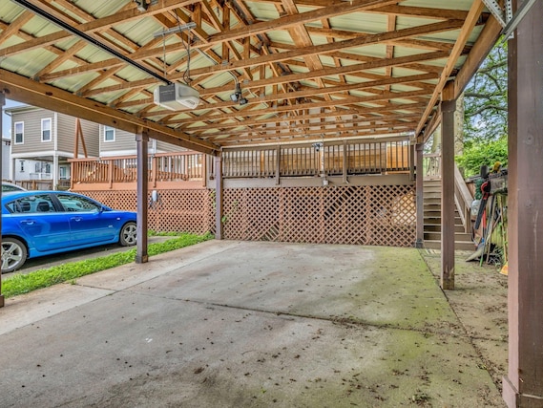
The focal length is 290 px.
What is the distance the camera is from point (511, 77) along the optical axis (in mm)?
1762

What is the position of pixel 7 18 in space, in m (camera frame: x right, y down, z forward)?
(-2.48, -1.74, 2.79)

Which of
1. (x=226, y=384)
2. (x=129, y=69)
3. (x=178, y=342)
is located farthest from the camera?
(x=129, y=69)

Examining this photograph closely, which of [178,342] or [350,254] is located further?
[350,254]

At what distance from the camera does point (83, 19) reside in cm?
289

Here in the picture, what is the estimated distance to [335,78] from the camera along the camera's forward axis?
584 cm

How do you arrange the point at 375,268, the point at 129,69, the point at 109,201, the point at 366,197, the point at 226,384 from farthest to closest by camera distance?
the point at 109,201
the point at 366,197
the point at 375,268
the point at 129,69
the point at 226,384

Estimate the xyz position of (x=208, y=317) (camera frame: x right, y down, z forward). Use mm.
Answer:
(-645, 1166, 3023)

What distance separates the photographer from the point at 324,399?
176 centimetres

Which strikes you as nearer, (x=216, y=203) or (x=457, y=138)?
(x=216, y=203)

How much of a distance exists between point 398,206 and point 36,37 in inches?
284

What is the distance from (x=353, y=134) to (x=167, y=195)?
5.94 m

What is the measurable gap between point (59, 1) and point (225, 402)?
11.1ft

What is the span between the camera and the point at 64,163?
17.4m

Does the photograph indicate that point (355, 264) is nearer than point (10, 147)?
Yes

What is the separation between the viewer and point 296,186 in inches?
314

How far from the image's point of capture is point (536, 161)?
1.67 m

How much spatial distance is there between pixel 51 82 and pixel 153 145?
10385mm

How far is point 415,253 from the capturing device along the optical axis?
20.4 ft

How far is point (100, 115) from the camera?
4.64 metres

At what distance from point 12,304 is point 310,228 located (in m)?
6.01

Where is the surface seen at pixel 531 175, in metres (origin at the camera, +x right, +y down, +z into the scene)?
(1.49, -0.16, 1.68)

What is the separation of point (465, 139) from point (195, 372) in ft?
55.4
